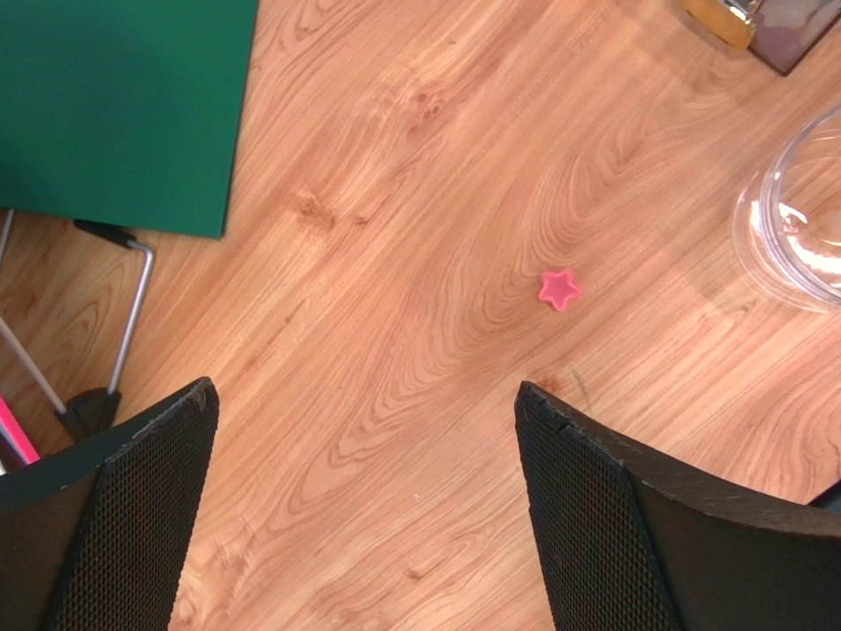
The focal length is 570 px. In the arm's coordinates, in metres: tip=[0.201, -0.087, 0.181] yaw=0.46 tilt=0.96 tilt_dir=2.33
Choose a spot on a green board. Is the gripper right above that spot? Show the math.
Green board: at (41, 106)
Going straight down, the gripper lands at: (488, 363)
Error right in the picture ≈ -0.294 m
Error up in the picture ≈ 0.167 m
Picture right, in the arm's axes = (cos(yaw), sin(yaw)) = (cos(0.46), sin(0.46)) = (0.896, 0.444)
Picture up, in the arm's axes = (-sin(yaw), cos(yaw)) = (-0.444, 0.896)
Move = error right * picture right + error up * picture up = -0.294 * (0.896, 0.444) + 0.167 * (-0.444, 0.896) = (-0.338, 0.019) m
Goal = tip + move = (0.201, -0.087) + (-0.338, 0.019) = (-0.137, -0.068) m
Distance to move = sqrt((-0.338)^2 + 0.019^2) = 0.339 m
Lined up (within 0.02 m)? 0.339 >= 0.02, so no
